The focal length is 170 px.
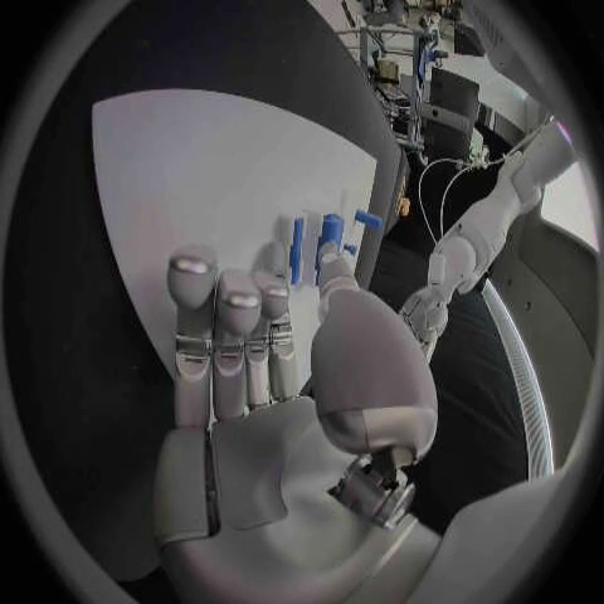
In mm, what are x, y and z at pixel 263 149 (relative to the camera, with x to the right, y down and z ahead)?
(-22, -81, 94)

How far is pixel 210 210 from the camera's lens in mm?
85

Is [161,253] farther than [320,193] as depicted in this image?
No

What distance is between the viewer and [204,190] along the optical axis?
0.252ft

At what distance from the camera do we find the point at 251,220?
110 millimetres

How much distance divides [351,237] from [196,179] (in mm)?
261

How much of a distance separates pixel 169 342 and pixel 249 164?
4.16 inches

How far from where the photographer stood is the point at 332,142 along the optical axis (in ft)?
0.48

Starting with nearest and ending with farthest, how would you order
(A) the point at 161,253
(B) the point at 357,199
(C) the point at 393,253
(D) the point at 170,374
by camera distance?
(A) the point at 161,253, (D) the point at 170,374, (B) the point at 357,199, (C) the point at 393,253

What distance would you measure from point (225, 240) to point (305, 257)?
0.10 meters

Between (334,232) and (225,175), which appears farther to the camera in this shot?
(334,232)

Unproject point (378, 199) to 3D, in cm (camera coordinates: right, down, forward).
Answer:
(20.7, -20.9, 37.4)

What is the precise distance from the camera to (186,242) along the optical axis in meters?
0.08

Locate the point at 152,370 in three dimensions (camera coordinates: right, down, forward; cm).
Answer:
(-9.8, 3.8, 8.6)

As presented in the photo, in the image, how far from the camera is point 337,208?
20.1 centimetres

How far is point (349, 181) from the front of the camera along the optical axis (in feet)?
0.67

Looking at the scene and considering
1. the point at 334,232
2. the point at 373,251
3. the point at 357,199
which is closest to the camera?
the point at 334,232

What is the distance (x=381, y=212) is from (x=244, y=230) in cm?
49.2

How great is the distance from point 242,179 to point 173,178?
0.140ft

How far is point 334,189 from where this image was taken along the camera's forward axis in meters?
0.18

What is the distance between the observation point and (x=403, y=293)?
1.44m

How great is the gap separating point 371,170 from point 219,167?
0.973 feet
